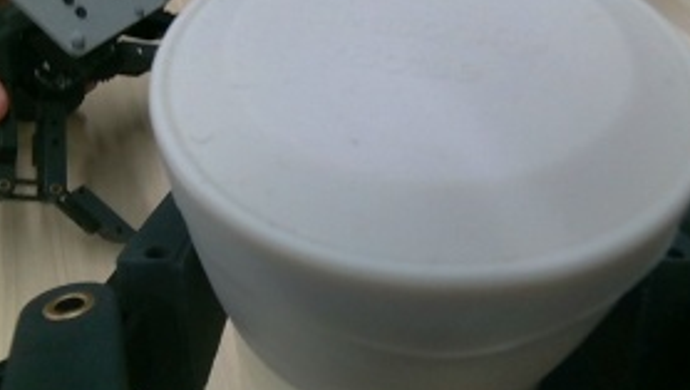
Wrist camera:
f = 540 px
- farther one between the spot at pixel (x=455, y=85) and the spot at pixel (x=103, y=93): the spot at pixel (x=103, y=93)
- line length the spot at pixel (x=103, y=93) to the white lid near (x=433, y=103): 359 millimetres
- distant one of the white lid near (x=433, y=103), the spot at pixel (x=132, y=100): the spot at pixel (x=132, y=100)
